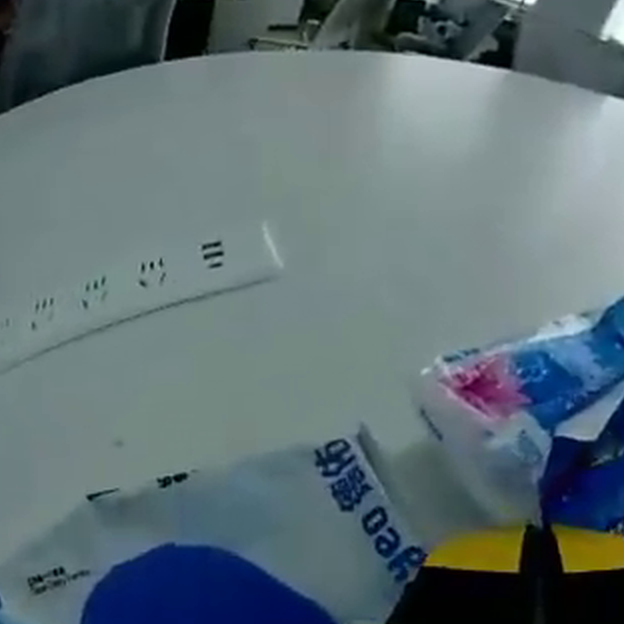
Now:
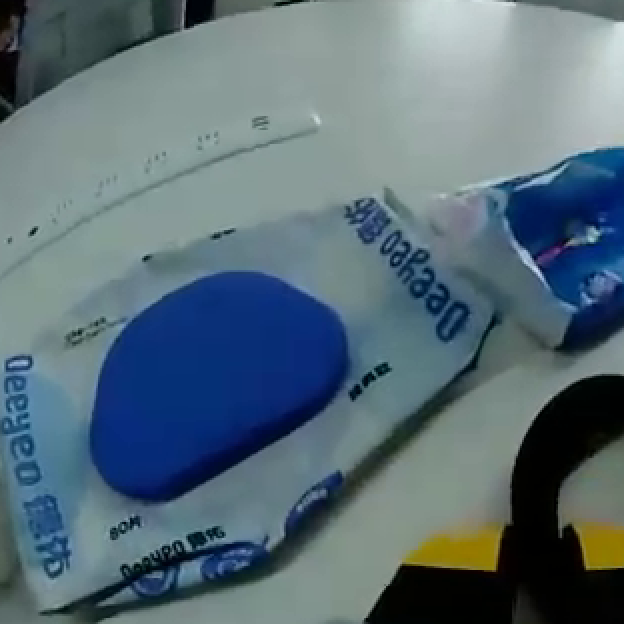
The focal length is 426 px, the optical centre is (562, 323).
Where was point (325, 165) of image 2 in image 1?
[281, 358]
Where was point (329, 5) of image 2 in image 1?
[314, 56]
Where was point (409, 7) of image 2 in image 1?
[396, 68]
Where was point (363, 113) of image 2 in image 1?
[328, 264]
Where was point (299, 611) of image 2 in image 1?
out of view
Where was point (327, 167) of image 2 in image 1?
[284, 363]
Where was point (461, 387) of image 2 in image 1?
out of view
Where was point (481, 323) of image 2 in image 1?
out of view
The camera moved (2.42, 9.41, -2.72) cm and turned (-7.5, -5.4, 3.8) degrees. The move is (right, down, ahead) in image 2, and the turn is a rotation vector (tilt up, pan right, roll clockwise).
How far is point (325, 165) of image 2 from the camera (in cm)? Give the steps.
In image 1: (281, 358)
Lens distortion: too large to triangulate
Estimated depth ≈ 20.8 cm
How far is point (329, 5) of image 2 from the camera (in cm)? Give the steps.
In image 1: (314, 56)
Lens distortion: too large to triangulate
Estimated depth ≈ 44.7 cm
